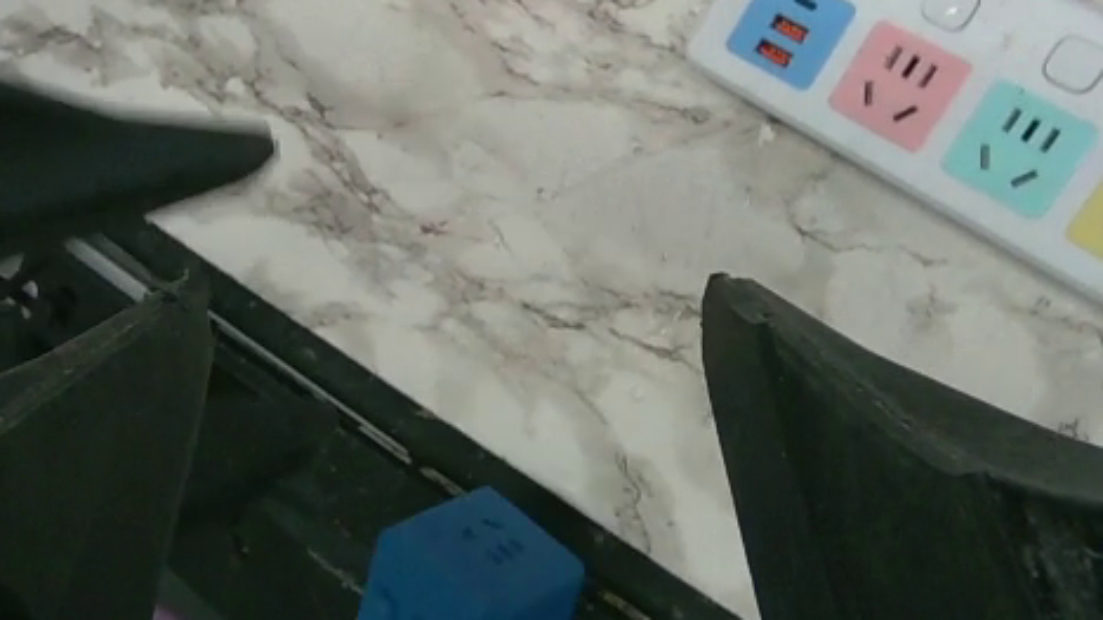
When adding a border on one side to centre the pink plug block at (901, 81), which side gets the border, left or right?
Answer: Right.
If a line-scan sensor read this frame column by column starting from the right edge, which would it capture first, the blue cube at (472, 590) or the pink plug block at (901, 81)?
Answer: The pink plug block.
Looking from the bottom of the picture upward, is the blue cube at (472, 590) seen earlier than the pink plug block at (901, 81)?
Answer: Yes.
